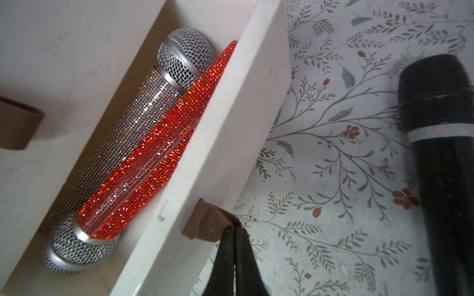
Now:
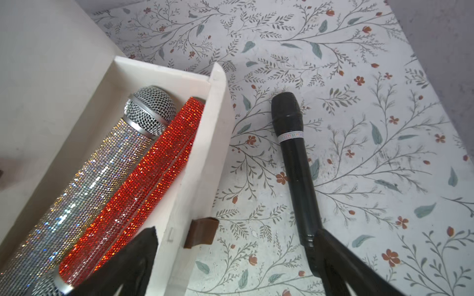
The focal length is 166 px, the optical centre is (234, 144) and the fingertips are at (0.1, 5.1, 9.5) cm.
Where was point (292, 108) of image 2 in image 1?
[455, 82]
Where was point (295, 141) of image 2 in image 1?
[454, 142]
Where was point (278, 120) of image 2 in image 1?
[415, 104]
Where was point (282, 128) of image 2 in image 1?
[422, 117]
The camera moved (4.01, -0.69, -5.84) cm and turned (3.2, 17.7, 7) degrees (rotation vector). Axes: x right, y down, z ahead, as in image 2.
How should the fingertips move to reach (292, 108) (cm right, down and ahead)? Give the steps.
Match in image 1: (455, 82)
Lens distortion: small
Corrected for the turn = (455, 82) rotated by (-3.2, -17.7, -7) degrees = (344, 90)
Shift in x = 344 − 292 = 52 px
Pixels from centre = 344 − 234 = 110 px
Depth = (focal length × move right − pixels from centre × move ahead) ÷ shift = (166 × 4.01 − 110 × (-5.84)) ÷ 52 = (665.66 − (-642.4)) ÷ 52 = 1308.06 ÷ 52 = 25.2 cm
Right of the camera ≈ 8.8 cm
Down from the camera ≈ -5.2 cm
Offset = (right, down, depth) − fingertips = (8.8, -5.2, 25.2) − (0.1, 5.1, 9.5) = (8.7, -10.3, 15.7) cm
If I closed now, would that point be between the fingertips? no
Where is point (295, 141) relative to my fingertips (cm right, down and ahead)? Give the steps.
Match in image 1: (454, 142)
Lens distortion: small
Corrected for the turn = (454, 142) rotated by (-3.2, -17.7, -7) degrees = (350, 133)
Shift in x = 350 − 295 = 55 px
Pixels from centre = 350 − 234 = 116 px
Depth = (focal length × move right − pixels from centre × move ahead) ÷ shift = (166 × 4.01 − 116 × (-5.84)) ÷ 55 = (665.66 − (-677.44)) ÷ 55 = 1343.1 ÷ 55 = 24.4 cm
Right of the camera = (x − centre x) × depth ÷ focal length = (295 − 234) × 24.4 ÷ 166 = 9.0 cm
Down from the camera = (y − centre y) × depth ÷ focal length = (141 − 144) × 24.4 ÷ 166 = -0.4 cm
Offset = (right, down, depth) − fingertips = (9.0, -0.4, 24.4) − (0.1, 5.1, 9.5) = (8.9, -5.5, 14.9) cm
If I closed now, would that point be between the fingertips? no
